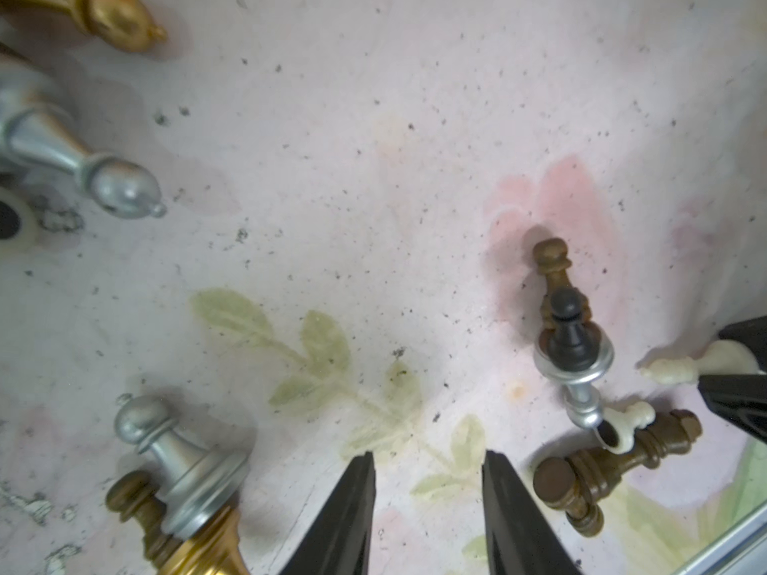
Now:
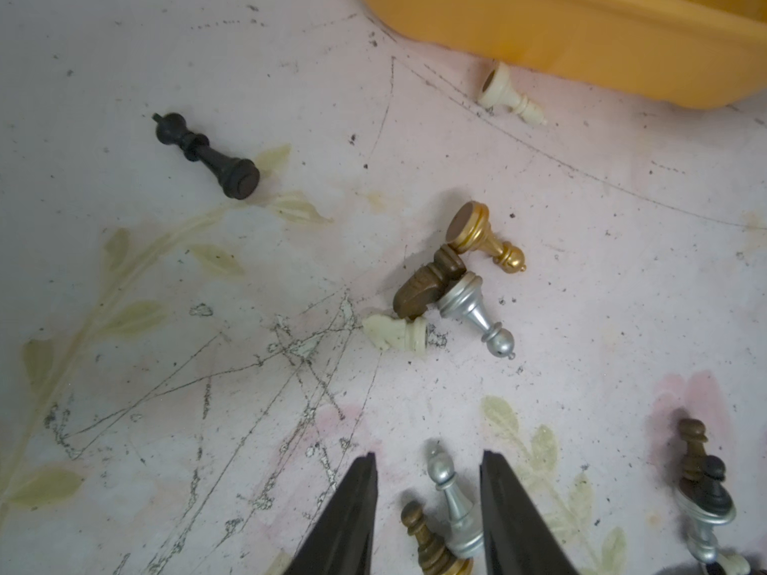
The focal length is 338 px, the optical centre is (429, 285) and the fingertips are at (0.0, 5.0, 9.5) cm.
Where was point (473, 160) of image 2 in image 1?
out of view
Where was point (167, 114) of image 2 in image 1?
out of view
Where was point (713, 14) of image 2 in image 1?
out of view
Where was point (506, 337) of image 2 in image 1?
[128, 176]
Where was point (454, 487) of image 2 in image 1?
[170, 439]
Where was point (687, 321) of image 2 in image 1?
[524, 77]
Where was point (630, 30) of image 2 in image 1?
out of view
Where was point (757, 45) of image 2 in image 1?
out of view
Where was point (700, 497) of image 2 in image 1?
[554, 353]
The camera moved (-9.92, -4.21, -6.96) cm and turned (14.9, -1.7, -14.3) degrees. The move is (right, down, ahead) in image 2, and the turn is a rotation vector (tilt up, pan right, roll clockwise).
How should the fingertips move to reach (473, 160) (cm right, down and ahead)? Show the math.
Same point in image 1: out of view, so can't triangulate
Estimated depth ~ 17.3 cm
Right of the camera ~ 2.3 cm
Down from the camera ~ -6.0 cm
From the fingertips = (right, down, depth) - fingertips = (2.3, -6.0, 17.3) - (0.0, 5.0, 9.5) = (2.3, -11.0, 7.8) cm
Is that point where the fingertips would close? no
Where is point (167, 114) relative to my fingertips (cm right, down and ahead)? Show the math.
Same point in image 1: out of view, so can't triangulate
Estimated depth ~ 14.7 cm
Right of the camera ~ -11.4 cm
Down from the camera ~ -7.0 cm
From the fingertips = (right, down, depth) - fingertips = (-11.4, -7.0, 14.7) - (0.0, 5.0, 9.5) = (-11.4, -12.0, 5.2) cm
Is that point where the fingertips would close? no
